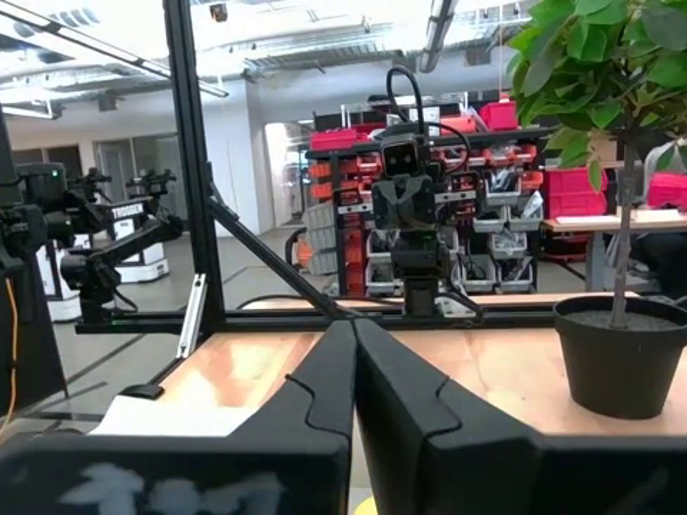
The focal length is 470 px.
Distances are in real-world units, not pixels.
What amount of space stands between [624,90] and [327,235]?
2.177 metres

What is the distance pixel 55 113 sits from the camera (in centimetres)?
460.6

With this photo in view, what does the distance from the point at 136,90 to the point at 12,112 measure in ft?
4.335

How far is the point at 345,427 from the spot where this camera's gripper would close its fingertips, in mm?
51

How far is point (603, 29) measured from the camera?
14.52 inches

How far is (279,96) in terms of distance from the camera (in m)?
4.914

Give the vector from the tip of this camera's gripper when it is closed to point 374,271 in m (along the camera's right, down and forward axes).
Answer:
(0.152, 0.052, 2.306)

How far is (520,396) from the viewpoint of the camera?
0.529 metres

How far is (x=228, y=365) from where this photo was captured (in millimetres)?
639

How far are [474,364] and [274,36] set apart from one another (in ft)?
15.795

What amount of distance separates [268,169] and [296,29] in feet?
4.758

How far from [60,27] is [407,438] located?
516.5 centimetres

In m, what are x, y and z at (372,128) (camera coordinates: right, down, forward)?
(0.160, -0.731, 2.639)

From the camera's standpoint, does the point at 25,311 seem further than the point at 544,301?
Yes

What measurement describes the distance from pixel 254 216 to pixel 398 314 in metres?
4.357

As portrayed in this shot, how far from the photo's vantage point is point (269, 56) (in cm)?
480.2

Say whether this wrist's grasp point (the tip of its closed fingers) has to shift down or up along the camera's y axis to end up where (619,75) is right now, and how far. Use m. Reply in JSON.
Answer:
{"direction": "up", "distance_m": 0.163}

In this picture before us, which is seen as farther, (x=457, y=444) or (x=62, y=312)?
(x=62, y=312)

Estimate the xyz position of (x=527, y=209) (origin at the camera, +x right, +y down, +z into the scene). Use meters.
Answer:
(0.801, -0.210, 2.099)

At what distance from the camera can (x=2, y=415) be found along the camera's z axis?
6.430ft

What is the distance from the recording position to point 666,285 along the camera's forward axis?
2507 mm

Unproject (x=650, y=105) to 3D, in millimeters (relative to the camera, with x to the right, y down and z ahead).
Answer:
(258, -129, 411)

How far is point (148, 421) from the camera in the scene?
466 mm

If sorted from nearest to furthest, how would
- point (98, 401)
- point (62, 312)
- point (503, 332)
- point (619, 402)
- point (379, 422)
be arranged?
point (379, 422) < point (619, 402) < point (503, 332) < point (98, 401) < point (62, 312)

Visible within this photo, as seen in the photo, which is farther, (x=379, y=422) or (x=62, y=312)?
(x=62, y=312)

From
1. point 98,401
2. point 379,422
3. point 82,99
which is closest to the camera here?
point 379,422

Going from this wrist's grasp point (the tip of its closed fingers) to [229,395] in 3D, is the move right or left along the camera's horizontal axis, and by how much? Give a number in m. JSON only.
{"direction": "left", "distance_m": 0.141}
